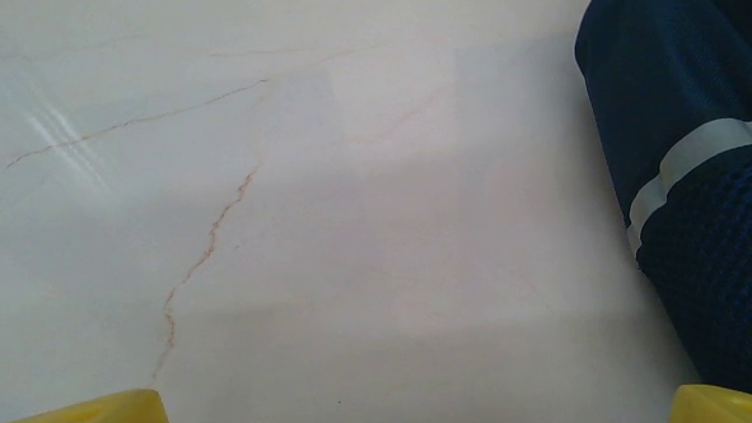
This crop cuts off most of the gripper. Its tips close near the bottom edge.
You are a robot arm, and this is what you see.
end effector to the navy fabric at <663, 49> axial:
9 cm
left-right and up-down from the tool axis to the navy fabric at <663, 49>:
8 cm to the right; 5 cm up
